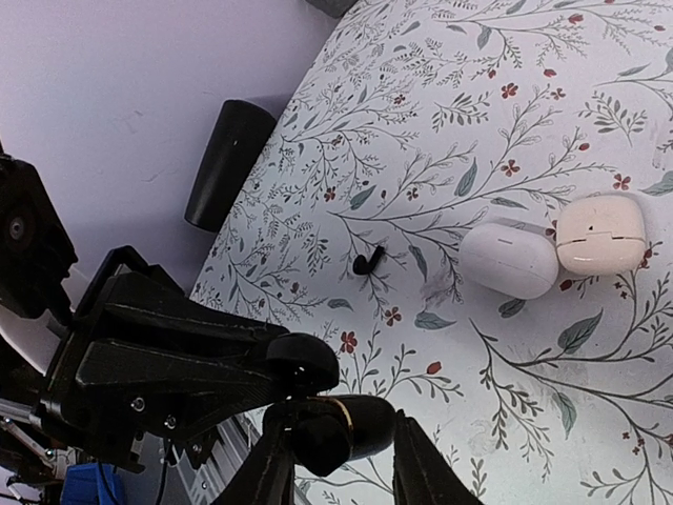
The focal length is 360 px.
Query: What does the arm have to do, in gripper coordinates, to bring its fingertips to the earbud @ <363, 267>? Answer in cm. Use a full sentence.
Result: The gripper should go 2.0 cm to the right, 5.0 cm down and 19.7 cm forward.
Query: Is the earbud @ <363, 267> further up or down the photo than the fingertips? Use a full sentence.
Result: In the photo, the earbud @ <363, 267> appears further up.
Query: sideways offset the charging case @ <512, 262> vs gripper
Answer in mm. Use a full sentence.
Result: Seen from the wrist camera, the charging case @ <512, 262> is offset from the fingertips by 99 mm to the right.
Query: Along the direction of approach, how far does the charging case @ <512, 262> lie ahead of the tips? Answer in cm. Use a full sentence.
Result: The charging case @ <512, 262> lies ahead of the gripper tips, along the gripper axis, by 10.4 cm.
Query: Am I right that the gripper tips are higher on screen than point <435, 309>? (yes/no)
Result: No.
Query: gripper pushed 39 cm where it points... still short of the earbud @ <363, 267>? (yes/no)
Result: No.
